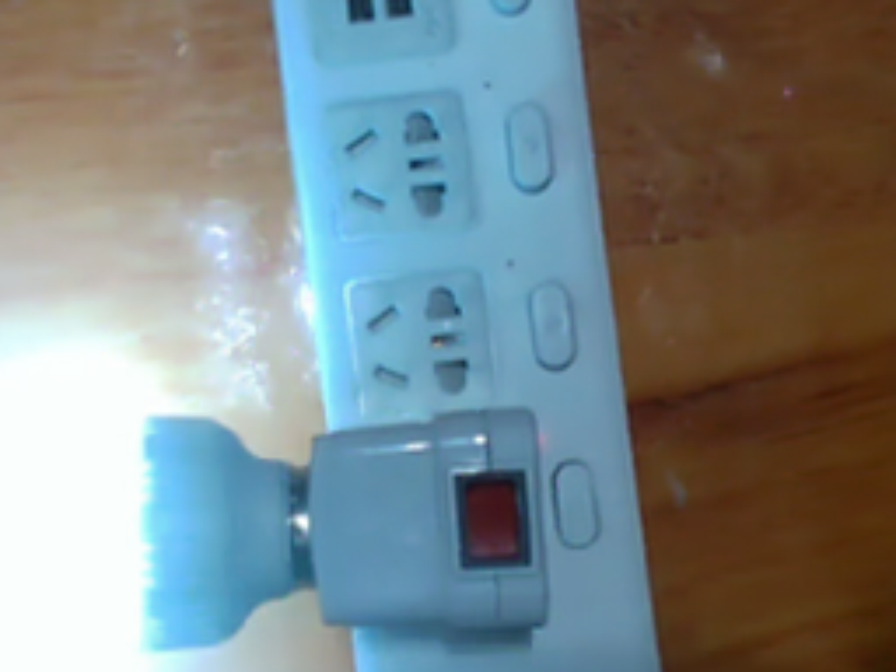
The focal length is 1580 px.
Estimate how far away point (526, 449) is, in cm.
30.6
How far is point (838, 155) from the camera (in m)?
0.40
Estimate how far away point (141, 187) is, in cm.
40.4
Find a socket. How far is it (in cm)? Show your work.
Location: (421, 351)
Edge pixels: (355, 353), (487, 338)
Span in pixels = √((487 - 355)² + (353 - 338)²) = 133 px
Actual span ≈ 3.1 cm
Depth = focal length · actual span / span in pixels = 1580 · 3.1 / 133 = 36.8 cm
